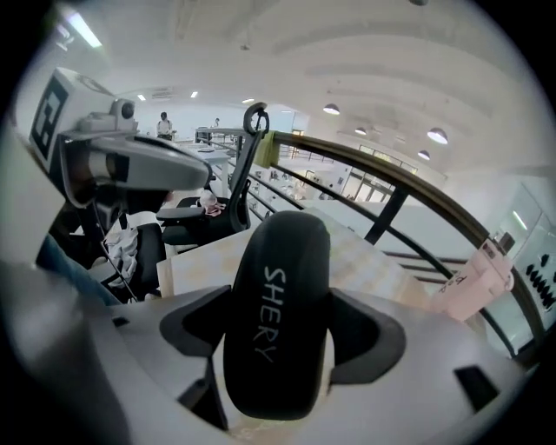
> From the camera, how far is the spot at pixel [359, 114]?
The depth is 405 centimetres.
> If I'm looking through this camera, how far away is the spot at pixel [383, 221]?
Maybe 48 centimetres.
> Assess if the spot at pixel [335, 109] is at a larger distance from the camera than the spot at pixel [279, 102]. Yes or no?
no
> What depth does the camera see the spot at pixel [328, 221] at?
It's 51 centimetres away.
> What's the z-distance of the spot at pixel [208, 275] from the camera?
It's about 25 centimetres away.
